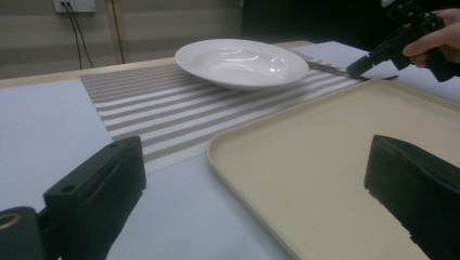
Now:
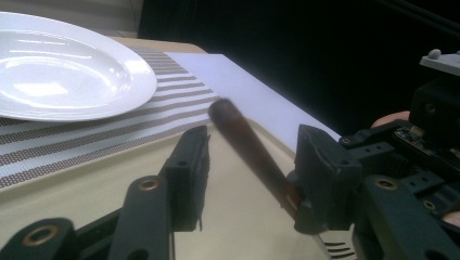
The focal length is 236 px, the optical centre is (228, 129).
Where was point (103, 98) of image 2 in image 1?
[273, 79]
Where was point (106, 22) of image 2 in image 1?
hidden
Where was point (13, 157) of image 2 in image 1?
[247, 111]
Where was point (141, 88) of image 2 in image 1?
[297, 67]
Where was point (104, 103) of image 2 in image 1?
[277, 81]
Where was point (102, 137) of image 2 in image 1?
[283, 100]
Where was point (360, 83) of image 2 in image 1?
out of view
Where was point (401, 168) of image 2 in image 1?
out of view
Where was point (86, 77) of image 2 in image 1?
[255, 70]
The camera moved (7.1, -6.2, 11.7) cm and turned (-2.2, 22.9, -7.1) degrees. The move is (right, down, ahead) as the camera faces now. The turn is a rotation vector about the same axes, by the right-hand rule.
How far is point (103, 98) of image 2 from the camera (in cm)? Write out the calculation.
Match in image 1: (273, 79)
Lens distortion: small
Without the rotation = (273, 79) rotated by (2.2, -22.9, 7.1) degrees = (184, 69)
Shift in x = 184 - 103 = 81 px
Pixels from centre = 184 - 228 = -44 px
Depth = (focal length * move right - pixels from centre * move ahead) / shift = (236 * 7.1 - (-44) * 11.7) / 81 = (1675.6 - (-514.8)) / 81 = 2190.4 / 81 = 27.0 cm
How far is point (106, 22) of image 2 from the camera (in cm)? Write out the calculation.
Match in image 1: hidden, so can't triangulate
Depth ≈ 140.2 cm
